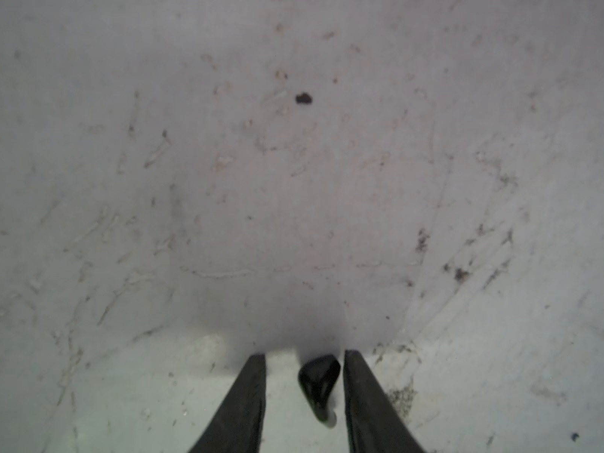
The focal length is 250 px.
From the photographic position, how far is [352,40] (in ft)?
0.240

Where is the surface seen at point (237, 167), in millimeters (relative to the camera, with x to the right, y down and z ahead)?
(-20, -17, 79)

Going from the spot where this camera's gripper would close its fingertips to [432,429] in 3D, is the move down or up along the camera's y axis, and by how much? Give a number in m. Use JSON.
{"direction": "down", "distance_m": 0.037}

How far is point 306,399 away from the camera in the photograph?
0.104m

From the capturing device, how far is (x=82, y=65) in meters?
0.068

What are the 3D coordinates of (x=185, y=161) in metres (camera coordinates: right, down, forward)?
(-0.036, -0.019, 0.077)

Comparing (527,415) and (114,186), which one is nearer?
(114,186)

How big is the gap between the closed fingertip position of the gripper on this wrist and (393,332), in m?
0.037

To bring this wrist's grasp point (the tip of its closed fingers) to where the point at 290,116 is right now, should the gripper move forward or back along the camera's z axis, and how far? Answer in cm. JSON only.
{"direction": "back", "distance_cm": 2.0}

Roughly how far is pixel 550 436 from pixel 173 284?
18.8cm

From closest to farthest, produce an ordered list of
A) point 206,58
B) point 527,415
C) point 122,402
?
point 206,58 < point 122,402 < point 527,415

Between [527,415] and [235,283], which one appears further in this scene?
[527,415]

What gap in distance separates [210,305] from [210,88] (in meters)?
0.066

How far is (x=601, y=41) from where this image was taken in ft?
0.265

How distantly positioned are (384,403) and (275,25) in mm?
102

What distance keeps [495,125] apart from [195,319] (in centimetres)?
12.0

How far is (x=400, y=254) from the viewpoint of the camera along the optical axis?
0.092 m

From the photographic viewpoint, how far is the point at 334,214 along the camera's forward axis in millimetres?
86

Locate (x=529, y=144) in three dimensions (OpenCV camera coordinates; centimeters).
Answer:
(7.9, -2.6, 8.7)

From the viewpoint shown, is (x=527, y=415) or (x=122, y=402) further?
(x=527, y=415)

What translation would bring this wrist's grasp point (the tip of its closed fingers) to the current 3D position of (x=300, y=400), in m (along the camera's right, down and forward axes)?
(-0.001, 0.017, 0.008)

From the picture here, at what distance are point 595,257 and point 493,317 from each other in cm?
4.6

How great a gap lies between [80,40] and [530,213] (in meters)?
0.152

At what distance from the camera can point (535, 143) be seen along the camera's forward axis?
87 mm

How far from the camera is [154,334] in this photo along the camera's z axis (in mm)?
90

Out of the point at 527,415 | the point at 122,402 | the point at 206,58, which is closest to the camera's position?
the point at 206,58

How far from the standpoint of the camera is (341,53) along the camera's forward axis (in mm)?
74
